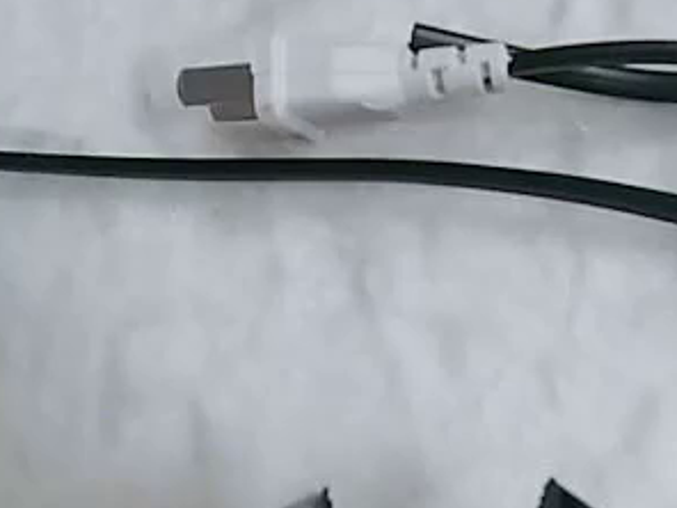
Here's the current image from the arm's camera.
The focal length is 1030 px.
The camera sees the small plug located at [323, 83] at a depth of 17.3 cm.
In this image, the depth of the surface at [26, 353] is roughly 18.1 cm.
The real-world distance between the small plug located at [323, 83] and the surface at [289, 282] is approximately 3.3 cm.
